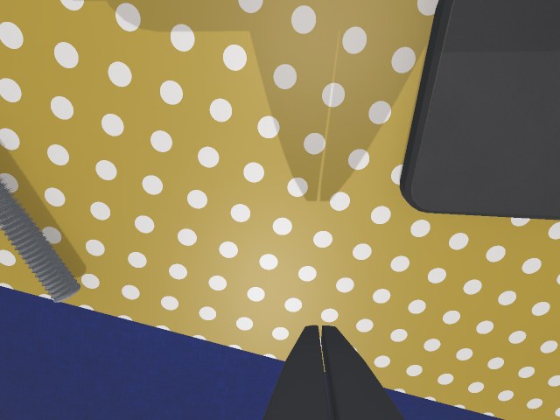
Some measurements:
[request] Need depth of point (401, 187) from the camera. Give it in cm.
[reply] Seen from the camera, point (401, 187) lies at a depth of 10.8 cm.
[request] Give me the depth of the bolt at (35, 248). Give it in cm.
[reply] The depth of the bolt at (35, 248) is 11.1 cm.
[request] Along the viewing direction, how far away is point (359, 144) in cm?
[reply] The camera is separated from point (359, 144) by 10.6 cm.
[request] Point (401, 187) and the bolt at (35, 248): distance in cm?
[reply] Point (401, 187) and the bolt at (35, 248) are 12.9 cm apart.
